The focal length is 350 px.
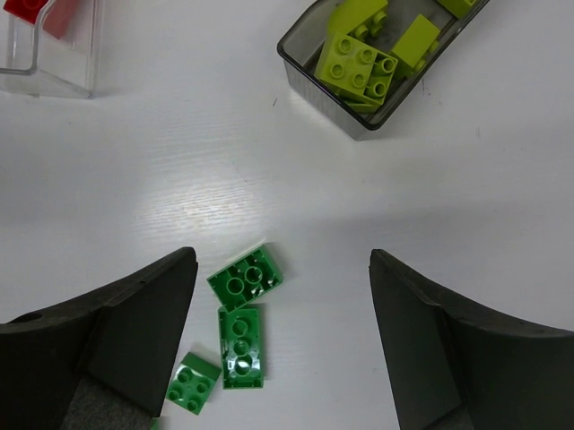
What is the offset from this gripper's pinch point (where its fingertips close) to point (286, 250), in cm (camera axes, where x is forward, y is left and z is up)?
(12.9, 0.1, -1.1)

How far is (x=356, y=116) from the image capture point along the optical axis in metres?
0.211

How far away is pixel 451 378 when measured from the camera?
71mm

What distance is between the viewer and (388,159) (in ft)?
0.899

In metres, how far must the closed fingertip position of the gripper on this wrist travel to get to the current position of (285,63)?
0.134

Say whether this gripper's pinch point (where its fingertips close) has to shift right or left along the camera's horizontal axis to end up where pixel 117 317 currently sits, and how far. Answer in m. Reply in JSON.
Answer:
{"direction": "left", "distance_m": 0.038}

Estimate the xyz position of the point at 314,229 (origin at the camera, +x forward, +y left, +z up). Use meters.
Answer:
(0.277, -0.015, -0.014)

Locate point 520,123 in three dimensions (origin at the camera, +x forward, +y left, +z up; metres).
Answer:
(0.270, -0.175, 0.069)

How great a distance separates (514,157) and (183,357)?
307 mm

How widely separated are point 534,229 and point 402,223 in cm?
10.4

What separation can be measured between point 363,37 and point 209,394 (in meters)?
0.292

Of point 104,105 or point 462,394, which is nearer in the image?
point 462,394

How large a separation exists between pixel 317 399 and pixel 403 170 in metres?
0.196

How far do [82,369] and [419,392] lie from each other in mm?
79

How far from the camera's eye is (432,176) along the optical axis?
274 millimetres

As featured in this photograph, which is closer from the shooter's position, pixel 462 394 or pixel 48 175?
pixel 462 394

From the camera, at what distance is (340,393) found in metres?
0.282

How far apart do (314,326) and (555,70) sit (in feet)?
0.898

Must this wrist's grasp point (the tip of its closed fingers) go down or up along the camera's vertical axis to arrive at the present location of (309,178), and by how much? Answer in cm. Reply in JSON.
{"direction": "up", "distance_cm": 4.5}

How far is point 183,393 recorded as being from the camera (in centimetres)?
26.7

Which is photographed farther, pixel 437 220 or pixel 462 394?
pixel 437 220

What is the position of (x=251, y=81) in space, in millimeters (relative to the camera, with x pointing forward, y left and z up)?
(275, 34, 103)

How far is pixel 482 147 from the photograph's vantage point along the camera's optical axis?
27.2 cm

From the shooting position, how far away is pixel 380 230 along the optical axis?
276mm

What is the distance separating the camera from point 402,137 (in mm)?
273
